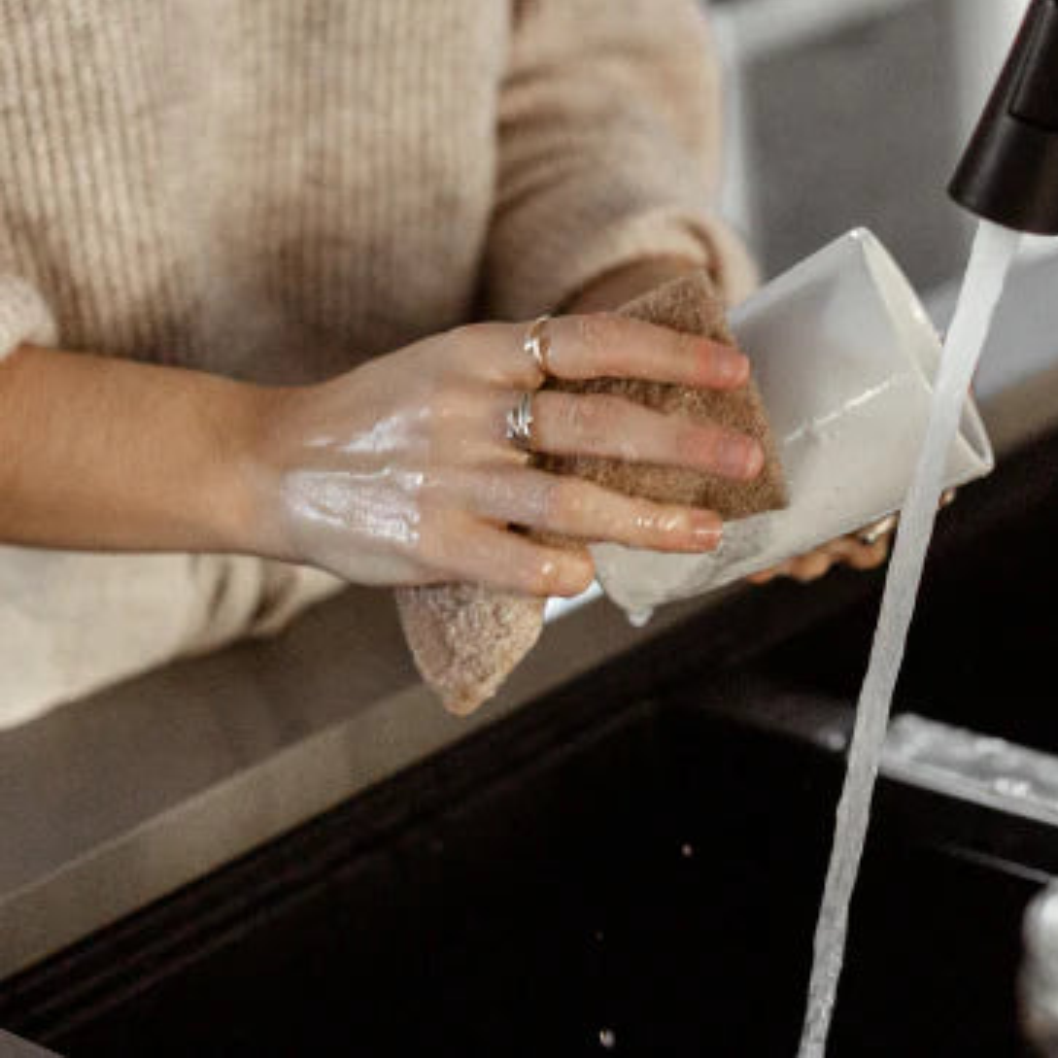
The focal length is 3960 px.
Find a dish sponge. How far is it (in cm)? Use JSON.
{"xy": [514, 625], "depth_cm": 125.8}
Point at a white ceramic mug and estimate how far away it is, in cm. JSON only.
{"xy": [820, 418], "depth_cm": 124.3}
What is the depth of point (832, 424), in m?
1.24
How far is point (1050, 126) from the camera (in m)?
1.08
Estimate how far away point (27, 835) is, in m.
1.30
